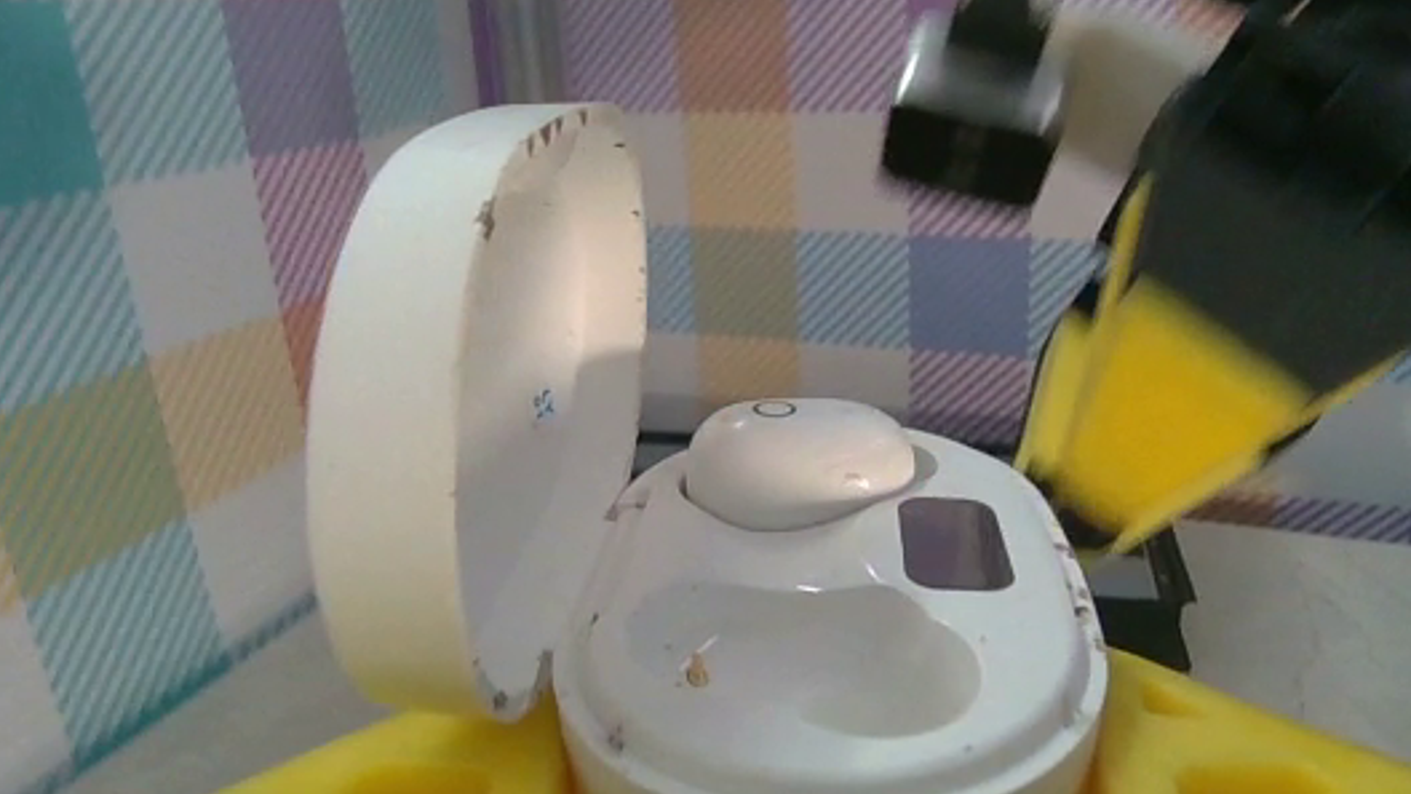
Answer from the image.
<question>I need the image direction: is the lid up or down from the charging case near (x=829, y=725) in this shot?</question>
<answer>Up</answer>
<question>which direction does the white earbud need to be dragged to reach the lid, right or left?</question>
<answer>Left</answer>
<question>quick one: in the image, would the charging case near (x=829, y=725) go down or up to get to the white earbud?</question>
<answer>Up</answer>
<question>Toward which side of the frame must the charging case near (x=829, y=725) be moved to get to the lid? Say left or right.</question>
<answer>Left</answer>
